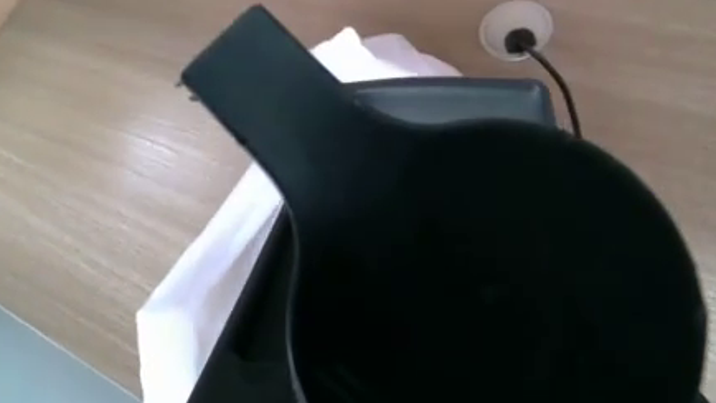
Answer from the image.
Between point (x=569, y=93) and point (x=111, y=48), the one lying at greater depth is point (x=111, y=48).
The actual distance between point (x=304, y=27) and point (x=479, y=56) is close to 15cm.
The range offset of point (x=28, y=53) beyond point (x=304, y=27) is 9cm.
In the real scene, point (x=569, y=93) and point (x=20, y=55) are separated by 53cm, point to point.
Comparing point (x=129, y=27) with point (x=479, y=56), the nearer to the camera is point (x=479, y=56).
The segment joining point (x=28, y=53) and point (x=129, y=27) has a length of 12cm.
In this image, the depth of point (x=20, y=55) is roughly 55cm.
